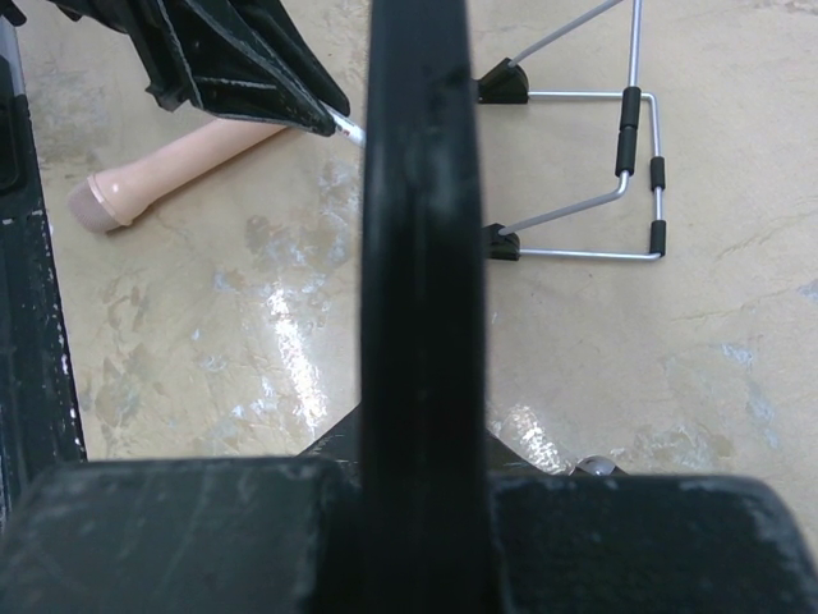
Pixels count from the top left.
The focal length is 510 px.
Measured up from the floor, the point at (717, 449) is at 0.0 inches.
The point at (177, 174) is 0.9 inches above the floor.
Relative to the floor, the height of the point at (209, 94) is 5.7 inches.
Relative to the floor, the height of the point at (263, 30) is 6.7 inches.
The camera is 13.7 inches above the floor.
